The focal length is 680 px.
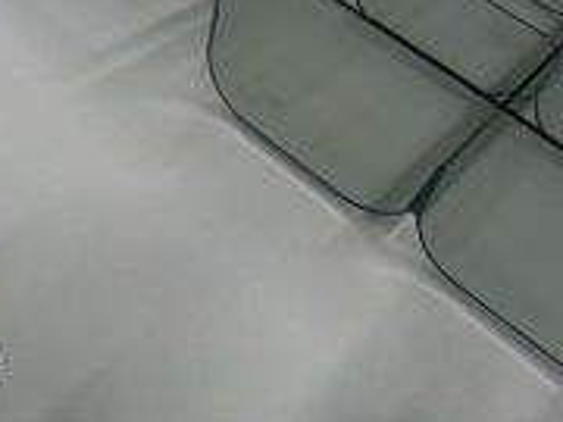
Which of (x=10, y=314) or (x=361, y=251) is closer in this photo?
(x=10, y=314)

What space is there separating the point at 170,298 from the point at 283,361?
0.082 feet

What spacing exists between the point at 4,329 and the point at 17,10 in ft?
0.30

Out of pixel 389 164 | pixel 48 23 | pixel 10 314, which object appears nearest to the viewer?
pixel 10 314

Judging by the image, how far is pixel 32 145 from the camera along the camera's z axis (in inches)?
5.78

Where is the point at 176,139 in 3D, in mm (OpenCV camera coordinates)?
(-25, -17, 158)

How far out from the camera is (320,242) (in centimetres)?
15.0

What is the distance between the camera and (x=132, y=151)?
6.00 inches

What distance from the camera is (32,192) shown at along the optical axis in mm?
139

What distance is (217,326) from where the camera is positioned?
131 millimetres

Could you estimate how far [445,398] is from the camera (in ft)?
0.44

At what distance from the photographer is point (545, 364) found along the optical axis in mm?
145

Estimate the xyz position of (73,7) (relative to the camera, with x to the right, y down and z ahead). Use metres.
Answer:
(-0.056, -0.054, 0.177)

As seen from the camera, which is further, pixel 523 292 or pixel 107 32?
pixel 107 32

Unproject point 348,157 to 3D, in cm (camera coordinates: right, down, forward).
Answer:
(1.4, -1.1, 14.8)

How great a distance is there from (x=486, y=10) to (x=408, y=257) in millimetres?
104

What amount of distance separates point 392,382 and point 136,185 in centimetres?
6.7

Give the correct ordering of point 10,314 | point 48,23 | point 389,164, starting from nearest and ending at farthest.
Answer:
point 10,314
point 389,164
point 48,23

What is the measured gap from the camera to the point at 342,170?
151 millimetres

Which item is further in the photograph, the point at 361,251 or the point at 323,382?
the point at 361,251

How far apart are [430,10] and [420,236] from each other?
93 millimetres

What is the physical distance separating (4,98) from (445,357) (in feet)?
0.37

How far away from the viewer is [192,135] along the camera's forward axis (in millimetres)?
160
